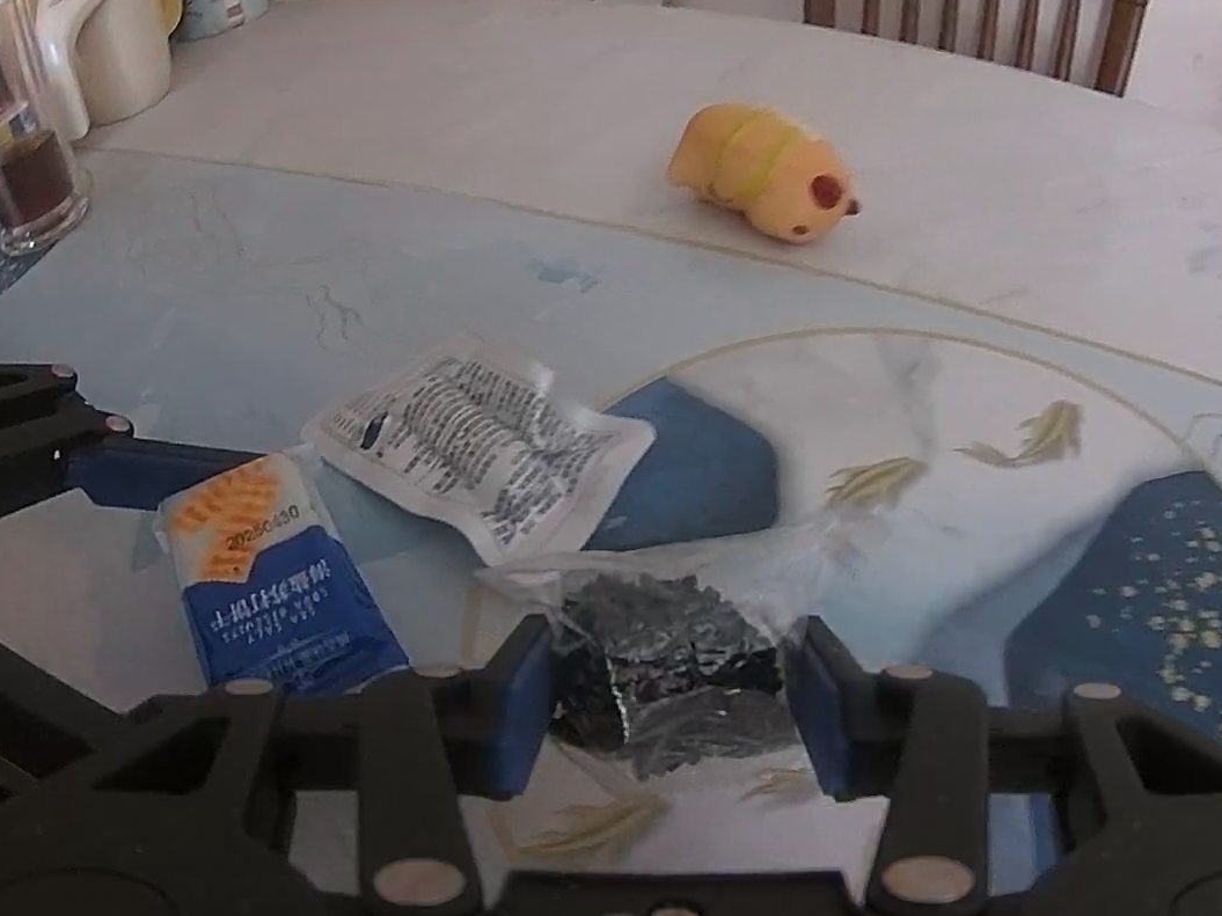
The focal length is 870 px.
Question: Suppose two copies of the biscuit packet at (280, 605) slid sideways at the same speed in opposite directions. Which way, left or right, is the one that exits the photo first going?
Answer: left

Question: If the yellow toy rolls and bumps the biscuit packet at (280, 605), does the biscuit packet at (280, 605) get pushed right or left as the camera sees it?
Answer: left

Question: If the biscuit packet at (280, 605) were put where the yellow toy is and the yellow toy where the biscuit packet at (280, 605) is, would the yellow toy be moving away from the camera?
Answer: no

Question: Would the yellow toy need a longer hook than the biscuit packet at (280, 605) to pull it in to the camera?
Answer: yes

